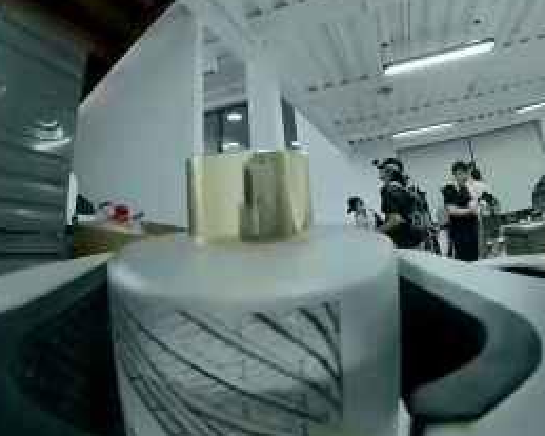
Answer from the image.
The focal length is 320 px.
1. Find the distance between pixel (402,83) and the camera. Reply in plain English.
The camera is separated from pixel (402,83) by 3803 mm.
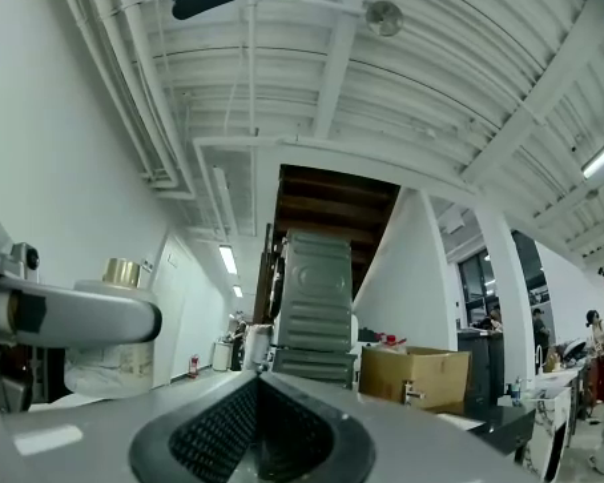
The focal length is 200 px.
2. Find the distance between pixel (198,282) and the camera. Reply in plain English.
The camera is separated from pixel (198,282) by 3373 mm.
